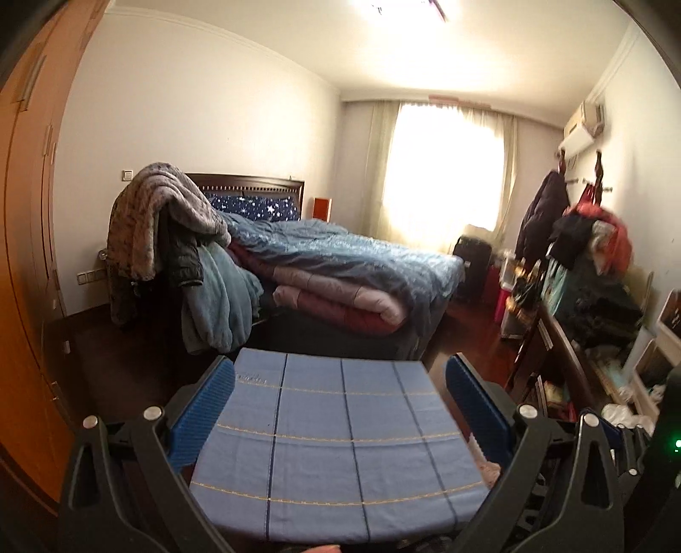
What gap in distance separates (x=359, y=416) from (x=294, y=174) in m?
3.06

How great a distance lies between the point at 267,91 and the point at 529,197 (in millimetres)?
3298

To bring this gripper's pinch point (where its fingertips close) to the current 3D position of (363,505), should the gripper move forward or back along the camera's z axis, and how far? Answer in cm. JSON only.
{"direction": "forward", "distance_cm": 20.3}

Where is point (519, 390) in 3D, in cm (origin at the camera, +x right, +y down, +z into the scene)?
(103.3, 63.2, 116.7)

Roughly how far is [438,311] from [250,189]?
2150 millimetres

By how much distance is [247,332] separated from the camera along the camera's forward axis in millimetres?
926

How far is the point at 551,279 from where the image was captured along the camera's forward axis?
43.81 inches

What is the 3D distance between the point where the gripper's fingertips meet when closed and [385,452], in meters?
0.47

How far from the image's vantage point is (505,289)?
7.311 ft

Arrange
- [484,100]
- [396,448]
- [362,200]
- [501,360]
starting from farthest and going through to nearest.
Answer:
[362,200], [484,100], [501,360], [396,448]

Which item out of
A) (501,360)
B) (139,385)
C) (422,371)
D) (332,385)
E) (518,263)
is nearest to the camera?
(332,385)

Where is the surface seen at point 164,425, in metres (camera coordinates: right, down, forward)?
(-0.061, 0.049, 0.064)

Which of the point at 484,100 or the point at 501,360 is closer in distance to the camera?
the point at 501,360

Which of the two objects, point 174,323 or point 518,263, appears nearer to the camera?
point 174,323

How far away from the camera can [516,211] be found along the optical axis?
2.59 metres

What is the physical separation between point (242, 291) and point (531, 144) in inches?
139.05

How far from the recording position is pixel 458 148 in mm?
2746

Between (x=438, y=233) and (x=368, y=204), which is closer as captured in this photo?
(x=438, y=233)

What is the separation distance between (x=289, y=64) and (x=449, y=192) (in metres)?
2.57

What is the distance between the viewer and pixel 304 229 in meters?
2.38

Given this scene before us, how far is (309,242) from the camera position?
6.764 feet

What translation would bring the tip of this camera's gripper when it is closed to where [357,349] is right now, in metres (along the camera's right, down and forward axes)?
(0.056, 0.209, 0.803)

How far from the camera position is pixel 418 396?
0.64m

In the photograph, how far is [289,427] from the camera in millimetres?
498

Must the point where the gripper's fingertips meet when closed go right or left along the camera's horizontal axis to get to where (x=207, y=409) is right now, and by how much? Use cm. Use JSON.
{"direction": "left", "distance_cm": 5.5}

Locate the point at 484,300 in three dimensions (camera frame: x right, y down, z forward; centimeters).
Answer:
(167.7, 21.0, 274.9)

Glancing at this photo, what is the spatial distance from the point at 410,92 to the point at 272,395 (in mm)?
3745
